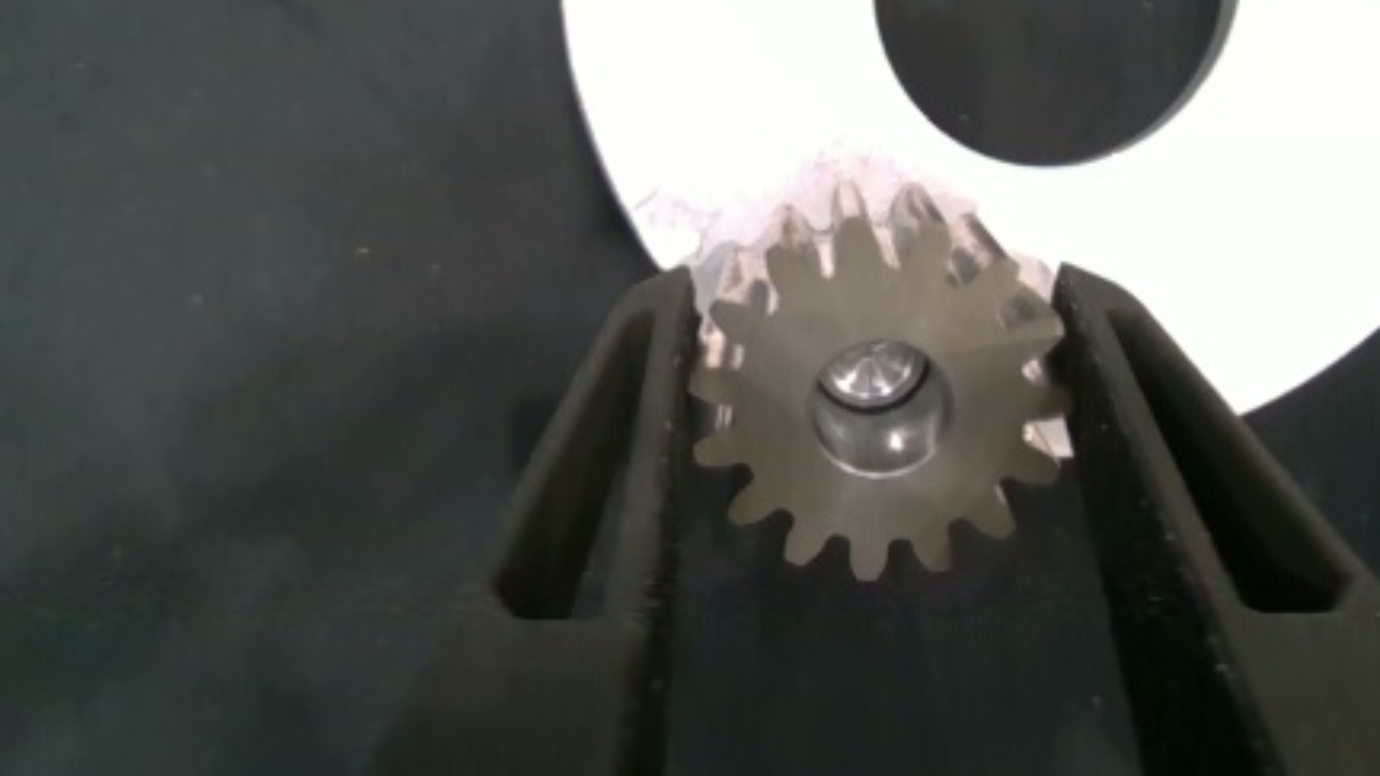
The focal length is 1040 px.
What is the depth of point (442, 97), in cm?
15.8
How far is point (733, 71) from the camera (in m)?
0.148
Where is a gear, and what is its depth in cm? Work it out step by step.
Pixel: (883, 333)
Edge pixels: (876, 228), (876, 576)
Size in the image = 576 − 228 = 348 px
Physical size ≈ 3.9 cm
Depth = focal length × physical size ÷ size in the image = 1040 × 3.9 ÷ 348 = 11.7 cm
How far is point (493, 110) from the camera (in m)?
0.158
